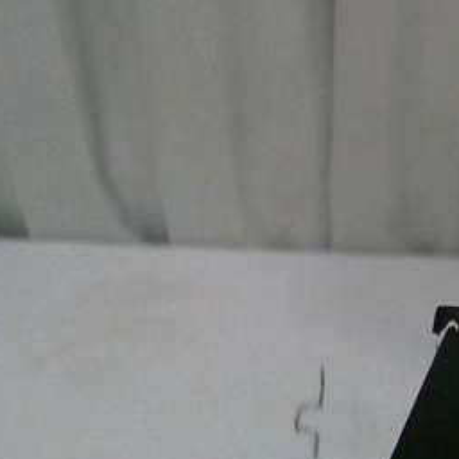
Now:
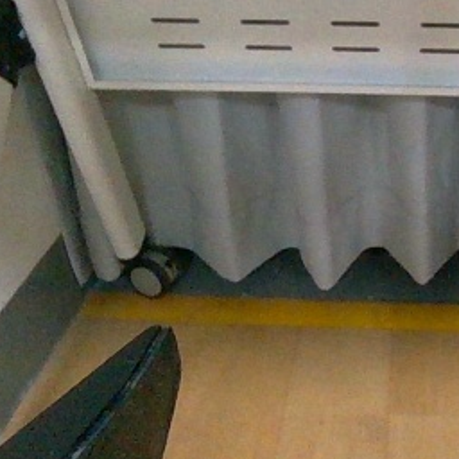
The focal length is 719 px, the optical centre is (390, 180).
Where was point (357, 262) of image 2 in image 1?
hidden
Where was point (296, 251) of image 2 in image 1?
hidden
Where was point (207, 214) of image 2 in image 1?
hidden
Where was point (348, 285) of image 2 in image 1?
hidden
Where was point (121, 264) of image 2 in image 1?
hidden
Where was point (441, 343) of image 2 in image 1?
hidden
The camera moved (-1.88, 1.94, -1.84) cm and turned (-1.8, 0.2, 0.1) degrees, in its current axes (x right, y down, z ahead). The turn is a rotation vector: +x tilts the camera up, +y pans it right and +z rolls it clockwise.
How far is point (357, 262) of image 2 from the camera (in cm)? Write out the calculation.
Match in image 1: hidden, so can't triangulate
Estimated depth ≈ 99.3 cm
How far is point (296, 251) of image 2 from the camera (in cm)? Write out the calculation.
Match in image 1: hidden, so can't triangulate
Estimated depth ≈ 100.5 cm
